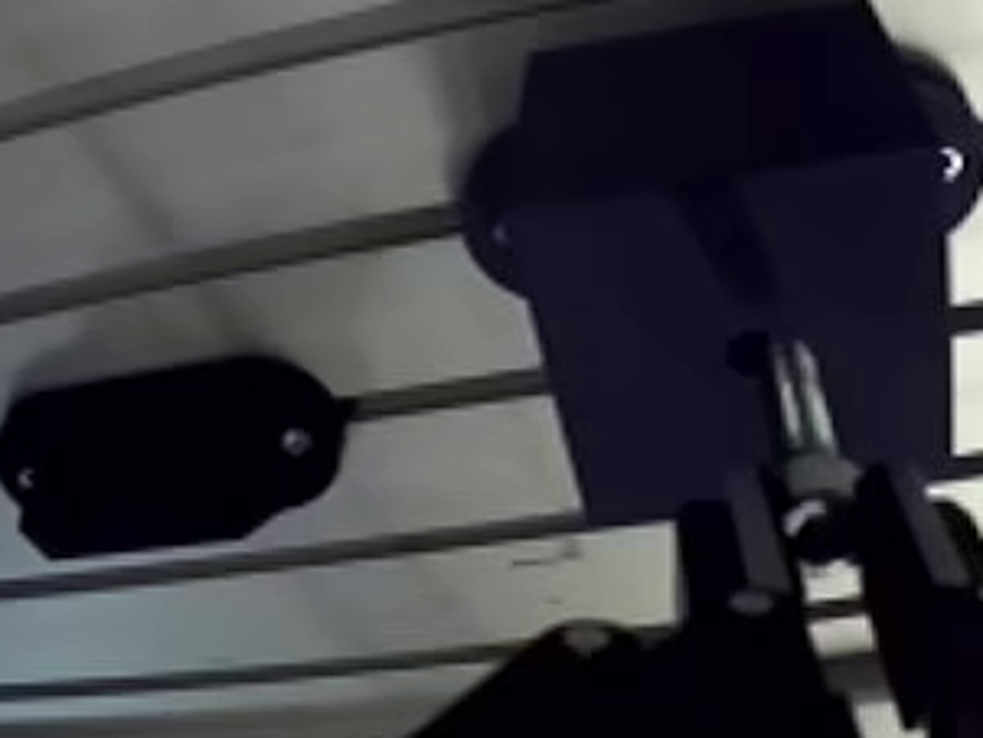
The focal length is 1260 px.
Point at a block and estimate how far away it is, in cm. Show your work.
Position in the image: (168, 458)
Edge pixels: (163, 371), (187, 542)
Apparent span = √((187 - 163)² + (542 - 371)²) = 173 px
True span ≈ 4.5 cm
Depth = focal length × true span / apparent span = 1260 × 4.5 / 173 = 32.8 cm
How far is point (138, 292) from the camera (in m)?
0.302
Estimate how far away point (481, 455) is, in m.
0.332
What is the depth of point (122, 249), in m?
0.291
